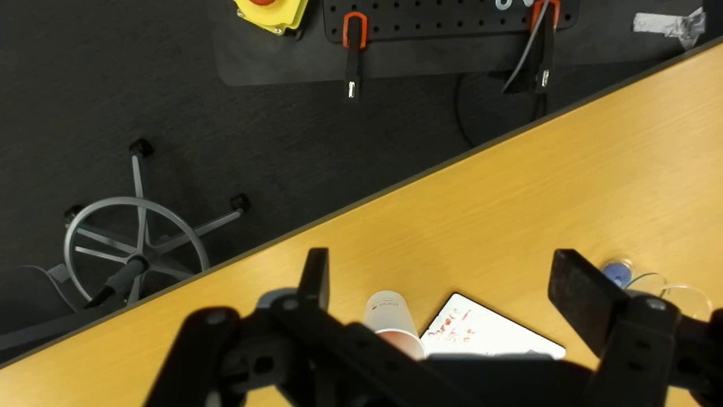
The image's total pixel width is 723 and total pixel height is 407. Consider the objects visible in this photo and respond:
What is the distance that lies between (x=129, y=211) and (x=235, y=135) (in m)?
0.537

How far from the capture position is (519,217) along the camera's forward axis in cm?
54.4

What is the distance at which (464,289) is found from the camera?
1.918ft

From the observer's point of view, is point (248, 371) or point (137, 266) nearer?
point (248, 371)

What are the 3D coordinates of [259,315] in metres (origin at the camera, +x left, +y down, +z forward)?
(0.029, 0.031, 0.117)

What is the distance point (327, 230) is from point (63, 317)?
2.243 ft

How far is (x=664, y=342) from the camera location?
0.301 feet

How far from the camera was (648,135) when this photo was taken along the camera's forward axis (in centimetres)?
50.2

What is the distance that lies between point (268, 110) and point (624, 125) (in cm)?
126.9

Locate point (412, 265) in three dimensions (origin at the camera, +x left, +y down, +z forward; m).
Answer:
(-0.068, 0.082, 0.574)

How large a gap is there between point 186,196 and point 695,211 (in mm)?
1605

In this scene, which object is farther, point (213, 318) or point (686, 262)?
point (686, 262)

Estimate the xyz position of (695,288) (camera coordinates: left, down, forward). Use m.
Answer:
(-0.458, 0.114, 0.572)

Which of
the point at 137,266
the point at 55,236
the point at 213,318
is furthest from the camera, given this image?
the point at 55,236

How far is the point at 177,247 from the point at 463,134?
3.941 ft

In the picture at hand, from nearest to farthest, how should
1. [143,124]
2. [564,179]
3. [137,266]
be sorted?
1. [564,179]
2. [137,266]
3. [143,124]

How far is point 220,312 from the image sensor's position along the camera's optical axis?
0.107 metres

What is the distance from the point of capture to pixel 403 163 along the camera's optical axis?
160.3cm

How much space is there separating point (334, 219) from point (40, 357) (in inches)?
21.06

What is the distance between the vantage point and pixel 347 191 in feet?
5.406

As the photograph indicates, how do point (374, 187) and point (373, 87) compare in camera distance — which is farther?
point (374, 187)

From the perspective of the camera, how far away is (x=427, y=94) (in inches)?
59.19

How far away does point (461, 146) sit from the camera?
1570 mm
